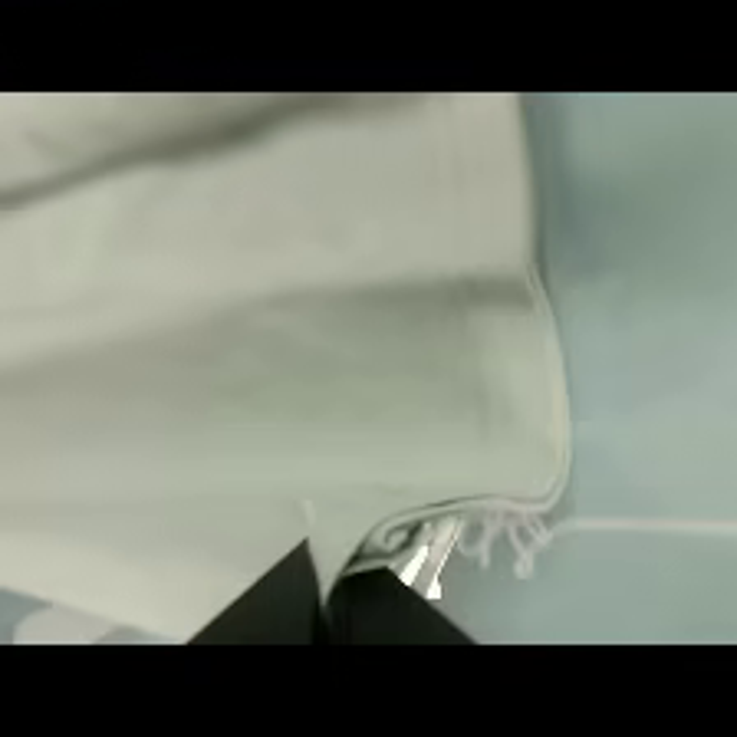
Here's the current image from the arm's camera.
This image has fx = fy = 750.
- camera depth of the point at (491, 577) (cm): 24.8
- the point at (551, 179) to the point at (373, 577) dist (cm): 10.7
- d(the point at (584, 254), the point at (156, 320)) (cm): 14.7
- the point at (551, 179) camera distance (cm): 18.8
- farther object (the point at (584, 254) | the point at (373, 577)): point at (584, 254)
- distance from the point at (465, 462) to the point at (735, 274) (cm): 9.2
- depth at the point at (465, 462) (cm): 23.5
